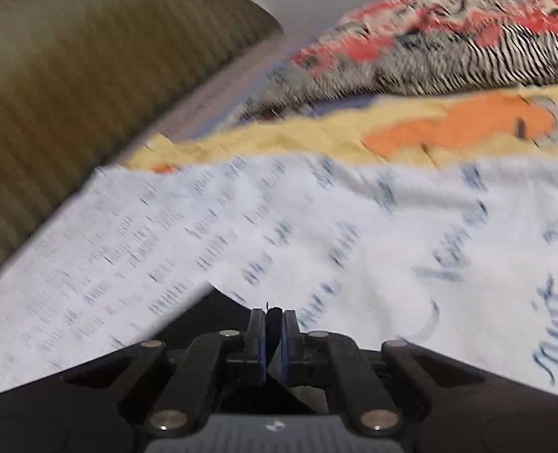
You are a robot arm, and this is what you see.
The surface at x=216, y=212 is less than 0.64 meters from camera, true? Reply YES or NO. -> YES
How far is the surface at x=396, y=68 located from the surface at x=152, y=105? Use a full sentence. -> The distance of the surface at x=396, y=68 from the surface at x=152, y=105 is about 1.048 meters.
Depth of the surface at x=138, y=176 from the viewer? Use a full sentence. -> The estimated depth of the surface at x=138, y=176 from the camera is 0.602 meters.
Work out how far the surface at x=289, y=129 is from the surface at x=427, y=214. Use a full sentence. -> Between the surface at x=289, y=129 and the surface at x=427, y=214, the distance is 0.239 meters.
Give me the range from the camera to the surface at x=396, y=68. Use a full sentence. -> The picture puts the surface at x=396, y=68 at a depth of 0.411 meters.
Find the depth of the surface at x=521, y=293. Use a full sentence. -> The surface at x=521, y=293 sits 0.118 meters from the camera.
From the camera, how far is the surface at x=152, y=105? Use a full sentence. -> The estimated depth of the surface at x=152, y=105 from the camera is 1.224 meters.
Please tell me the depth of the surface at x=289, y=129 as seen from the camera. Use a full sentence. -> From where the picture was taken, the surface at x=289, y=129 is about 0.387 meters away.
